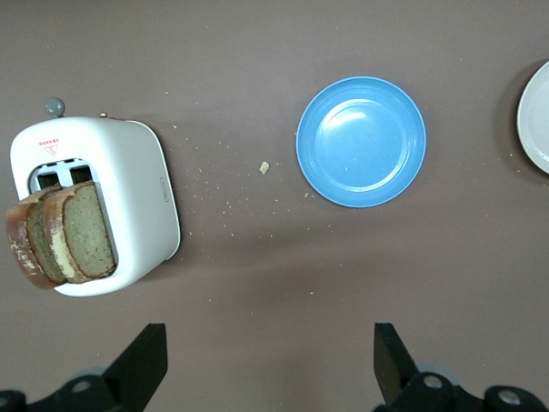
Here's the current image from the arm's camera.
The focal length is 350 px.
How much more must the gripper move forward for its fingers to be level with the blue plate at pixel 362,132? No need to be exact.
40 cm

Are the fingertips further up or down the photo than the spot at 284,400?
Up

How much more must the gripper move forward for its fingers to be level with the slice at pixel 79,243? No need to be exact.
21 cm

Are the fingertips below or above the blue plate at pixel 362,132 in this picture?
Below

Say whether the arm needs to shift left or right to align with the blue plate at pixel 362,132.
Right

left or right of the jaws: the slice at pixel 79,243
Left

